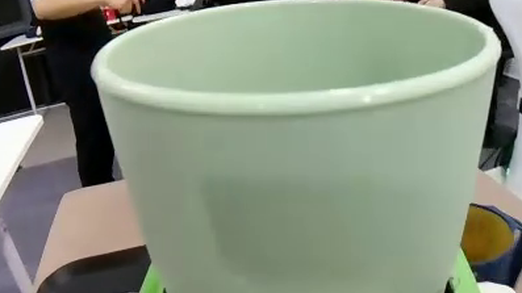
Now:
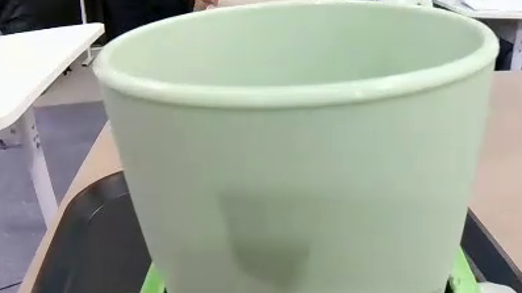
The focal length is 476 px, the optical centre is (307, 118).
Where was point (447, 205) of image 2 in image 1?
on the gripper
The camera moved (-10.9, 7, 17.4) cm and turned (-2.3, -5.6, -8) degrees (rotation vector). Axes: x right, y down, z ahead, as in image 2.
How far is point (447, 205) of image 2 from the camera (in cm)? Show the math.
In image 1: it moves with the camera, so can't triangulate
Depth ≈ 8.3 cm
